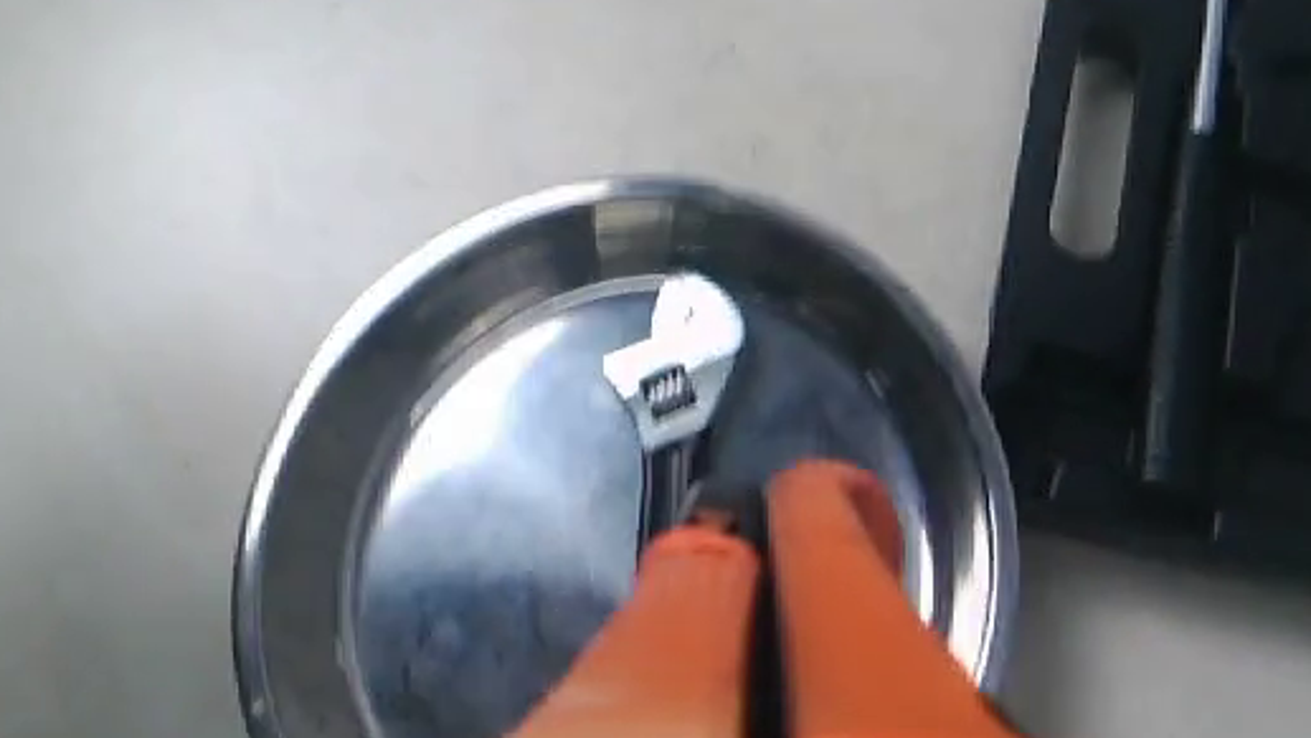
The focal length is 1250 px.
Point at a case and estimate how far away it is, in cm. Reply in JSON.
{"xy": [1046, 363], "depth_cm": 42.1}
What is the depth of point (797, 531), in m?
0.101
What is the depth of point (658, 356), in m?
0.426
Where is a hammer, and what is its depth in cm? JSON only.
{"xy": [1193, 183], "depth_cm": 45.0}
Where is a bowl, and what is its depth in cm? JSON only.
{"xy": [282, 465], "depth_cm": 39.5}
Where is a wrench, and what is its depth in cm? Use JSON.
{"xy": [673, 384], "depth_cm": 42.4}
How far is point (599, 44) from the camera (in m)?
0.514
